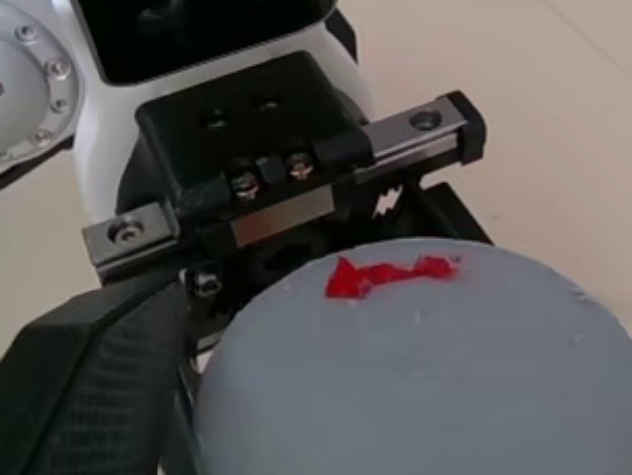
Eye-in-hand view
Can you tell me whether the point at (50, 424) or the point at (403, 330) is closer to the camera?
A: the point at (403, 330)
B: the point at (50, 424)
B
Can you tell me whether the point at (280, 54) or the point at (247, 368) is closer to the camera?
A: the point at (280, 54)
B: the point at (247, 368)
B
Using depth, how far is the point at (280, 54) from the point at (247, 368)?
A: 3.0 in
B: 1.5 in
A
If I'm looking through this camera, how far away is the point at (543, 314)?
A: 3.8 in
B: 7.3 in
A
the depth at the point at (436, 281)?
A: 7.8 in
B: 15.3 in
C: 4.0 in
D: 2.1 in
C
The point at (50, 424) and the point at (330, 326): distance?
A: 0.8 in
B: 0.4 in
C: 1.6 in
C
